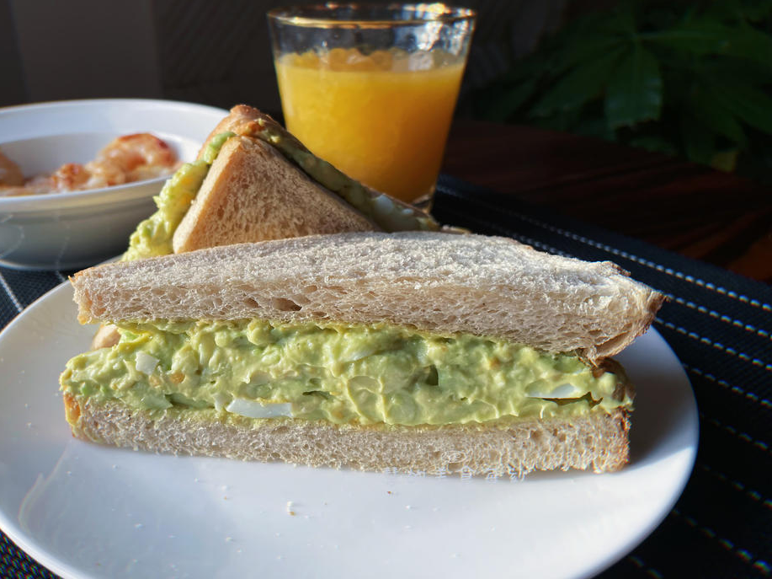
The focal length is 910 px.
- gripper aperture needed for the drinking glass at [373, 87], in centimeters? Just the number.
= 8.2
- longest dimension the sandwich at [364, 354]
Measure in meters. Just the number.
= 0.140
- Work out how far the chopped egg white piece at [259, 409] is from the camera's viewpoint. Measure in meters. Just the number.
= 0.231
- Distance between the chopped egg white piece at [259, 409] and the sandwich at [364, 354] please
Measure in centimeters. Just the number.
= 3.2
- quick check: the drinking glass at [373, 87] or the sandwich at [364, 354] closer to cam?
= sandwich
